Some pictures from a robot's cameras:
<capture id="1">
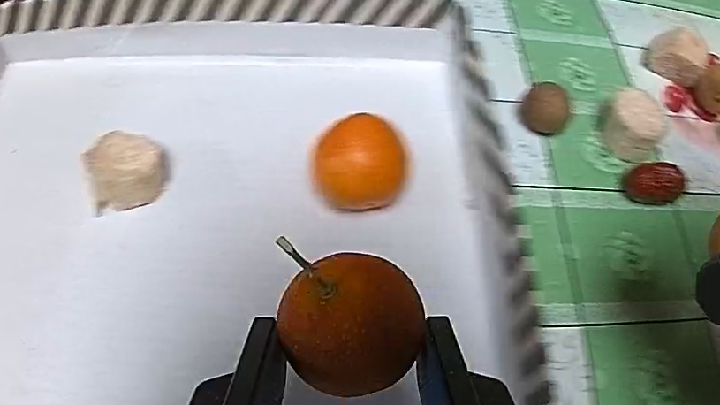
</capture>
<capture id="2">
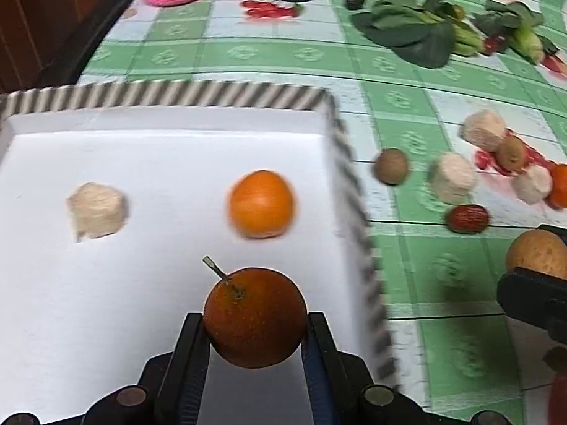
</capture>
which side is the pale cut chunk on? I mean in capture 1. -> left
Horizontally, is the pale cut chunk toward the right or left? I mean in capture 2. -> left
